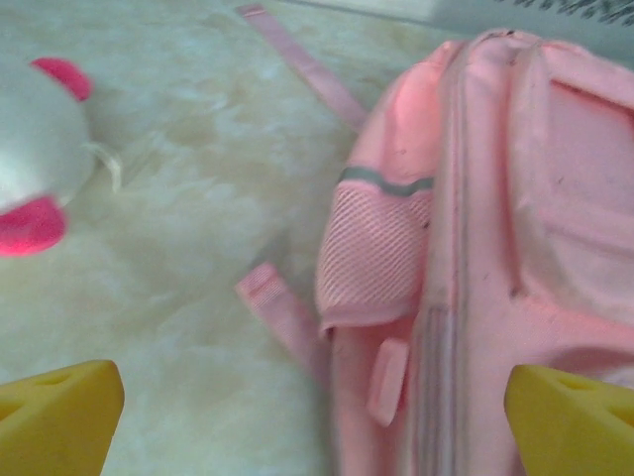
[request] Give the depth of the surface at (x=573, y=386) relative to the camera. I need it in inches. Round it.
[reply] ~3 in.
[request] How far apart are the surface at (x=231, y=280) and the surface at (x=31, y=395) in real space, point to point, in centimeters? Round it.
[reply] ~17 cm.
